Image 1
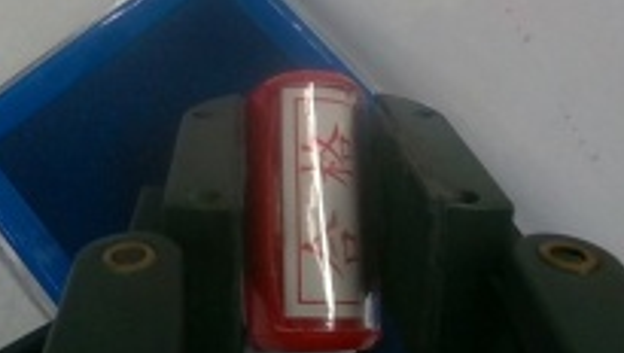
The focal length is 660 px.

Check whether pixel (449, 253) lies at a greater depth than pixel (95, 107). Nope
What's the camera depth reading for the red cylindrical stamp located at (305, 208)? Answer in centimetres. 8.7 centimetres
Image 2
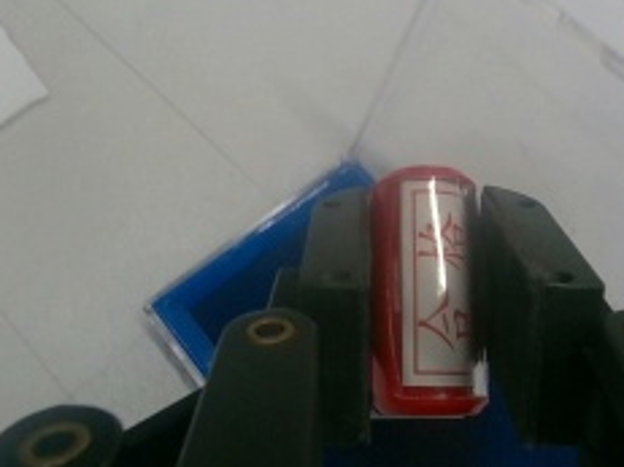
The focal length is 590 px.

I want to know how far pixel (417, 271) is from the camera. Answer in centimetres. 8.9 centimetres
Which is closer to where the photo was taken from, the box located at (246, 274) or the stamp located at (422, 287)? The stamp
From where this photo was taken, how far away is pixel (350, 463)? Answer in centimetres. 16.9 centimetres
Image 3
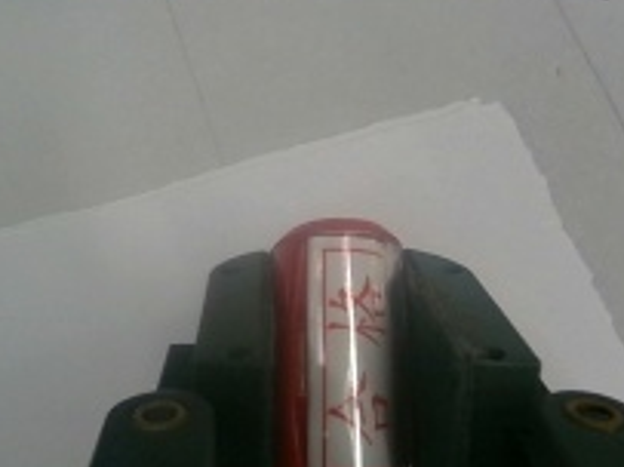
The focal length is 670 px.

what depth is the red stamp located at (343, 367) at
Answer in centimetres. 8.7 centimetres
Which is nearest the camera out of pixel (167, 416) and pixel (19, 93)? Pixel (167, 416)
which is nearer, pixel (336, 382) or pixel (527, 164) Pixel (336, 382)
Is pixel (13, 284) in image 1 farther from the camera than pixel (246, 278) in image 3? Yep
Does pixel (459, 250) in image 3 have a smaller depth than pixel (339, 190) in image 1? Nope
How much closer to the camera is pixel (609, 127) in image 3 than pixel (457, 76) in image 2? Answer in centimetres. 7.8 centimetres
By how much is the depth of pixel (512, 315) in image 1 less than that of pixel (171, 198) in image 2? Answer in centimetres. 14.9 centimetres
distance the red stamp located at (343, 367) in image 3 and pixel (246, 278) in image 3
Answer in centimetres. 2.0 centimetres
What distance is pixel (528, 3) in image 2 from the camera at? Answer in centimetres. 25.4 centimetres
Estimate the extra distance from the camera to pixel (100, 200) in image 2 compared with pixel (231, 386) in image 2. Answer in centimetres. 15.9 centimetres
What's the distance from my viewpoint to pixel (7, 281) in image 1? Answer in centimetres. 15.0 centimetres
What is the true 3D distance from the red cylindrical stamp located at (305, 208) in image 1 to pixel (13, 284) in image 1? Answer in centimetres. 9.5 centimetres
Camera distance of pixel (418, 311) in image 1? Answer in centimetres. 8.0 centimetres
